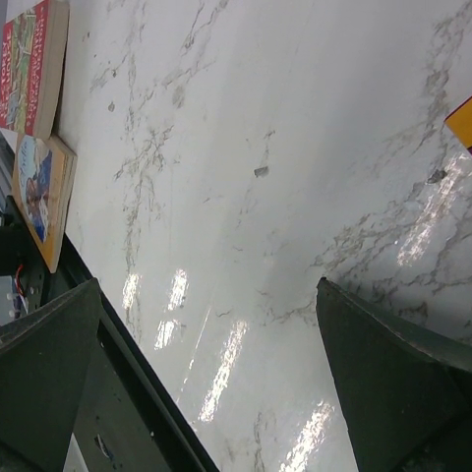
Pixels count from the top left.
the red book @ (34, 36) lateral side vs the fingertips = left
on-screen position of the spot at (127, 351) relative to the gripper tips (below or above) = below
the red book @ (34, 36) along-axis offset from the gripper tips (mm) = 328
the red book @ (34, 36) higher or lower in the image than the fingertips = higher
